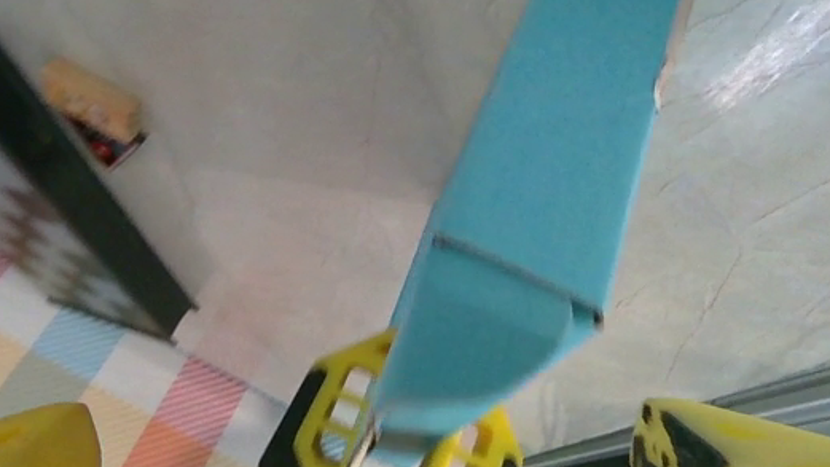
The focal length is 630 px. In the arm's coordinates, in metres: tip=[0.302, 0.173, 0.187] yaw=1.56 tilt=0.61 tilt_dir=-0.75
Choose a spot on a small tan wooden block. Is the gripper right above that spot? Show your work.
Small tan wooden block: at (82, 94)
Spot straight below the gripper: (374, 407)
Offset right in the image ≈ -0.258 m
Offset up in the image ≈ -0.158 m (measured parallel to the ground, though from here the point appears above the landing spot)
Image right, in the arm's axes = (cos(yaw), sin(yaw)) = (cos(1.56), sin(1.56)) = (0.011, 1.000)
Image up, in the arm's axes = (-sin(yaw), cos(yaw)) = (-1.000, 0.011)
Move = offset right * image right + offset up * image up = -0.258 * (0.011, 1.000) + (-0.158) * (-1.000, 0.011) = (0.155, -0.260) m
Target = tip + move = (0.302, 0.173) + (0.155, -0.260) = (0.457, -0.087) m
Length of the move = sqrt(0.155^2 + (-0.260)^2) = 0.303 m
Lined up (within 0.02 m)? 0.303 >= 0.02, so no
